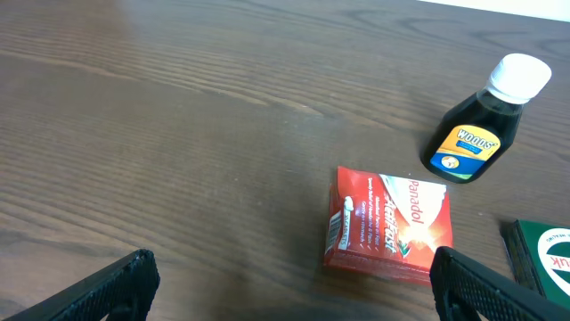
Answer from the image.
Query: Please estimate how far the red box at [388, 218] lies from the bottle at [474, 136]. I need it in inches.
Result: 4 in
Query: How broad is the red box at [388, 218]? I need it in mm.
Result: 83 mm
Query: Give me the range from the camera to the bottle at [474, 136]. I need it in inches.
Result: 9 in
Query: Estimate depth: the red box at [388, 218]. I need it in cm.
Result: 20 cm
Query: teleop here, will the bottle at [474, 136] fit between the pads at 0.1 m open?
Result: Yes
